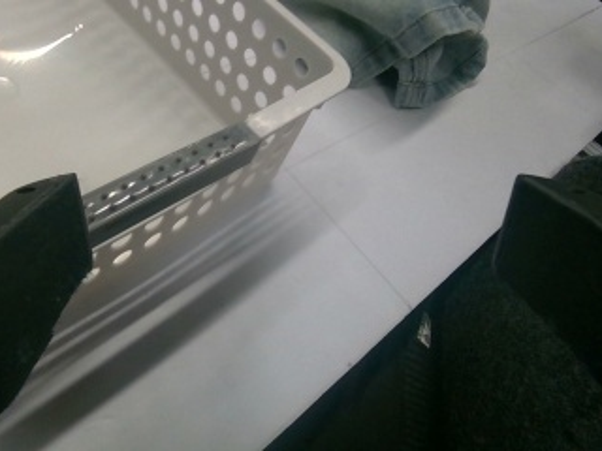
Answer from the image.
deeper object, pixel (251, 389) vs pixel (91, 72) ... Pixel (91, 72).
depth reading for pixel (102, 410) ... 15.5 cm.
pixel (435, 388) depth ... 21.5 cm.
